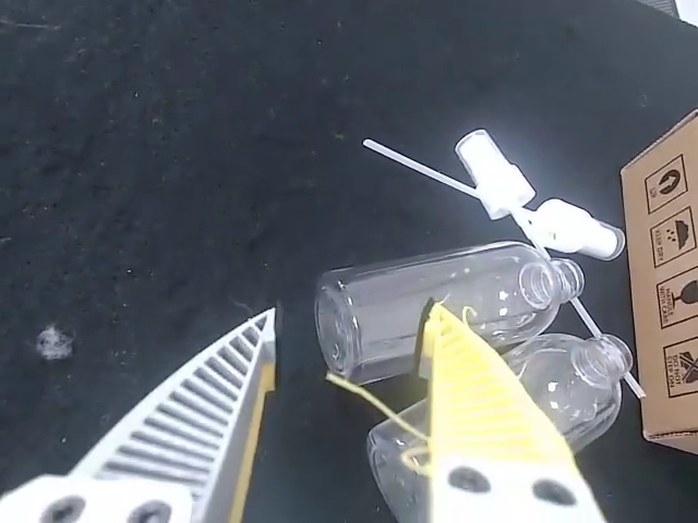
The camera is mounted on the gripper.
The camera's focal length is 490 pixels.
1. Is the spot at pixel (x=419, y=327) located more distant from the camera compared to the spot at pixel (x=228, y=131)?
No
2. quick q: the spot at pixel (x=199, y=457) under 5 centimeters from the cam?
No
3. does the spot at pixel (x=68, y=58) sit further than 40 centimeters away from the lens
No
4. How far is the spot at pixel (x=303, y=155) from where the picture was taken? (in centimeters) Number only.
23.3
